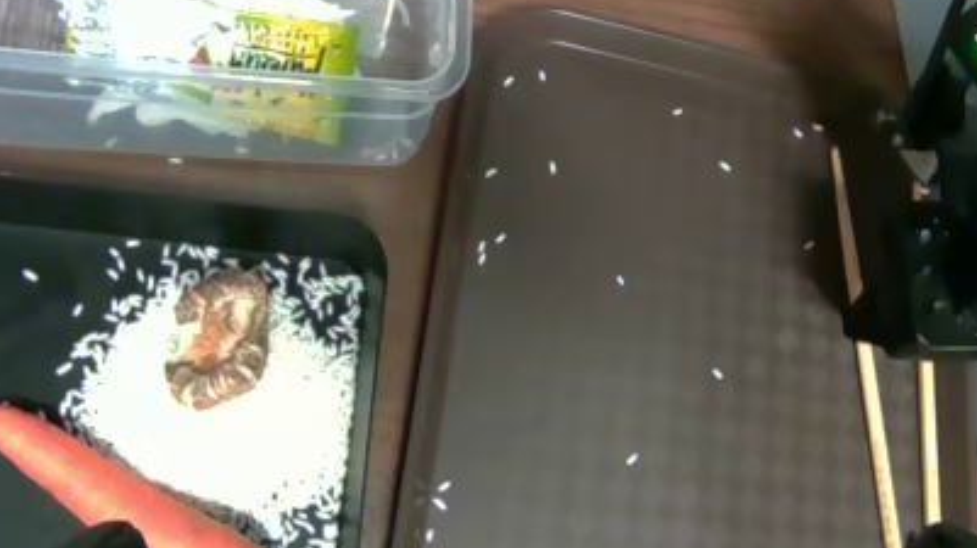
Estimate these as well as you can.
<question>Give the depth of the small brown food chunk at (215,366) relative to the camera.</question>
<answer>335mm</answer>
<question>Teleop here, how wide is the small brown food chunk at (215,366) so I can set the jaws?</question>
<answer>39mm</answer>
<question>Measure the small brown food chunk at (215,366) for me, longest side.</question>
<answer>59mm</answer>
